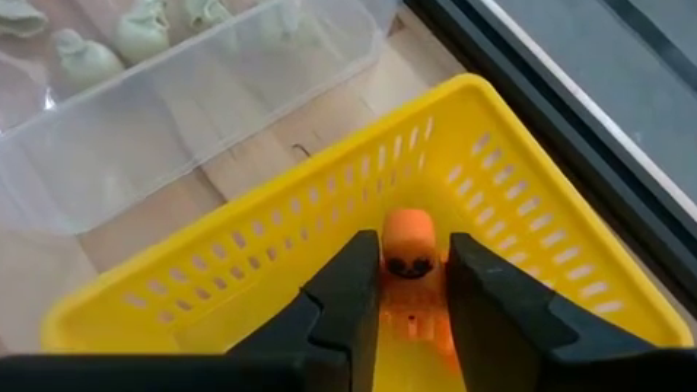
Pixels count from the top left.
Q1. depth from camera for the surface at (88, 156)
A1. I'd say 148 millimeters.

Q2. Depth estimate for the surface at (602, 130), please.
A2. The surface at (602, 130) sits about 201 millimeters away.

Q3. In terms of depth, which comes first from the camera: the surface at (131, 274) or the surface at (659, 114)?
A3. The nearer one is the surface at (131, 274).

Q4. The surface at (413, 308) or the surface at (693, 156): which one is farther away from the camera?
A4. The surface at (693, 156) is farther.

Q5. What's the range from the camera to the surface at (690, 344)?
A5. 135 millimeters.

